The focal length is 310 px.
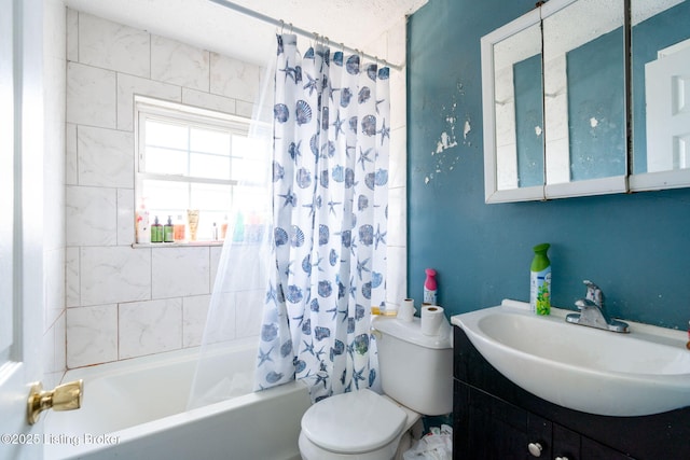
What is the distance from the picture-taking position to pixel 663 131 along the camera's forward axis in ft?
2.89

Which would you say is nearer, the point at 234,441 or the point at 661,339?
the point at 661,339

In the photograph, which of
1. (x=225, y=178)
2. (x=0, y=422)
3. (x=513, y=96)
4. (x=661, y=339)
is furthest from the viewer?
(x=225, y=178)

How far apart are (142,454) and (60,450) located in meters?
0.26

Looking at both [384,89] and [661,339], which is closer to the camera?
[661,339]

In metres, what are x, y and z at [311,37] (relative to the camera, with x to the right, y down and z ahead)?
(-0.16, -0.92, 1.50)

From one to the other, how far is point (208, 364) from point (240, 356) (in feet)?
0.47

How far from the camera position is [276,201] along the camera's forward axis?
1444 mm

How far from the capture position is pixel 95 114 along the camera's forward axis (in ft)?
6.05

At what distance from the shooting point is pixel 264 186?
1.46 meters

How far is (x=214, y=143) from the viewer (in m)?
2.40

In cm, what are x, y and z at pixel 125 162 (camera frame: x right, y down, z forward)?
(-135, -42, 194)

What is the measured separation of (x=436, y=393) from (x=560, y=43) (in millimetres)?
1412

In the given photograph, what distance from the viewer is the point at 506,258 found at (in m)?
1.29

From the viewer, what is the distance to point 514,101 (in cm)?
124

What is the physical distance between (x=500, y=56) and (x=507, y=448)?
139cm

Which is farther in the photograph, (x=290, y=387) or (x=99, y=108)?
(x=99, y=108)

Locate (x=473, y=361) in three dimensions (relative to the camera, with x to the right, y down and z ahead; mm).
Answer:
(411, 419, 1003)

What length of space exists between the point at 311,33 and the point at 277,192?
2.55 feet

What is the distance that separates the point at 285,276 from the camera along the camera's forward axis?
1.47m

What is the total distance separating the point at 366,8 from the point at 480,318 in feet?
5.44

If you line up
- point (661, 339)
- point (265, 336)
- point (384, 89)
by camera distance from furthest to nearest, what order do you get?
point (384, 89) → point (265, 336) → point (661, 339)

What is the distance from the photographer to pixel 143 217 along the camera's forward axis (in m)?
2.05
